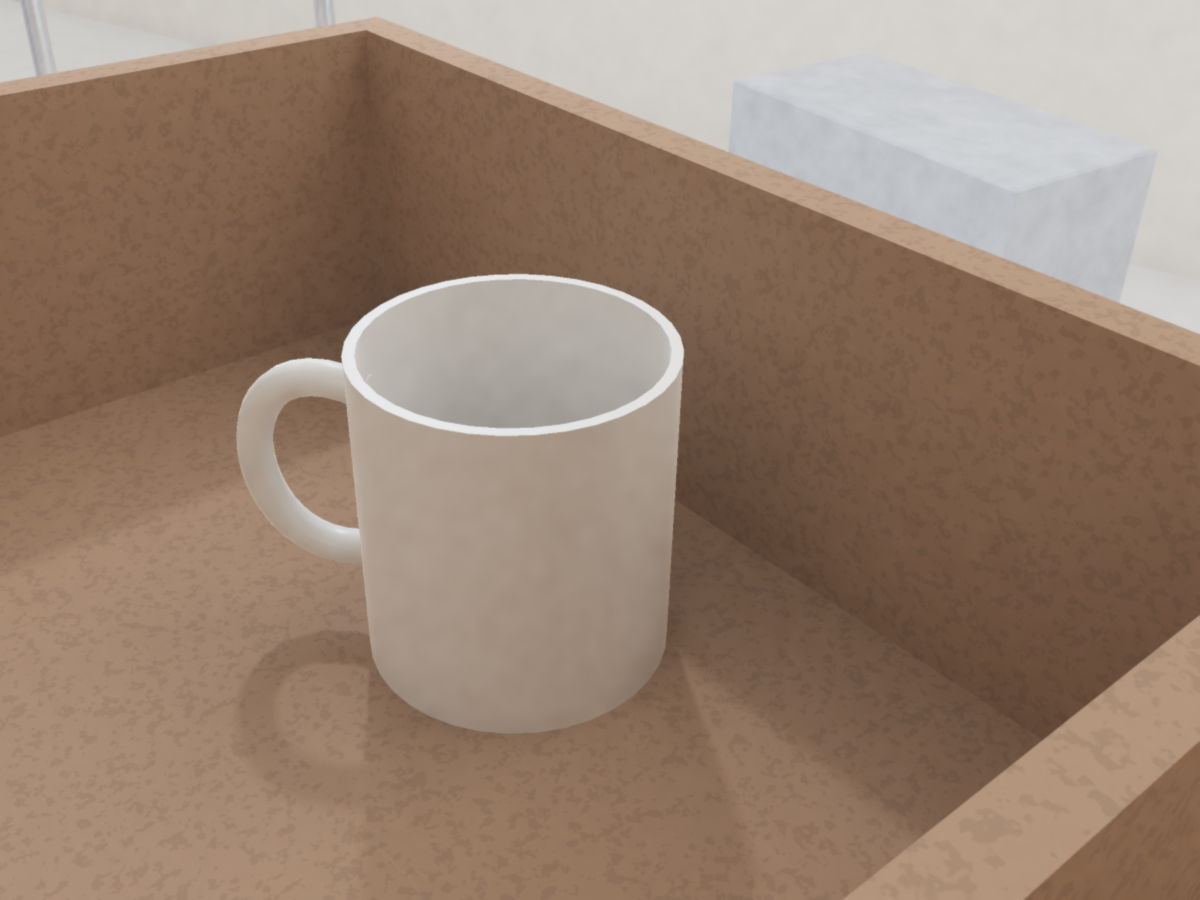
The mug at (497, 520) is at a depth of 0.302 metres.
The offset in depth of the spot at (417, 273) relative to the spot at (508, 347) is 0.144 metres.
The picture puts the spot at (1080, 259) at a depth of 1.818 metres.
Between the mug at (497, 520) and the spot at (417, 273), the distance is 0.234 metres.
